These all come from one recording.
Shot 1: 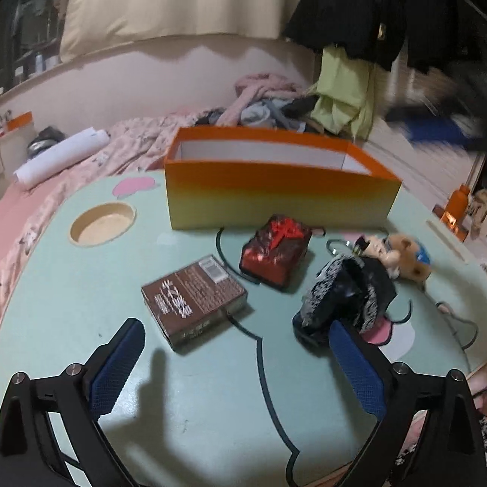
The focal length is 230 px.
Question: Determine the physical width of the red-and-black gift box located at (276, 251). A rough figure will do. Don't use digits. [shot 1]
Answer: Four centimetres

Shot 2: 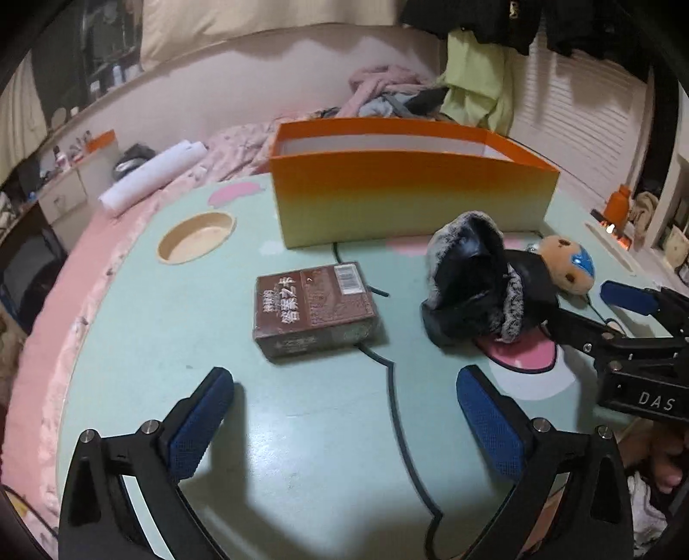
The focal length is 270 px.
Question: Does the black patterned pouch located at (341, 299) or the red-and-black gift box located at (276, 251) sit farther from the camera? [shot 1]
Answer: The red-and-black gift box

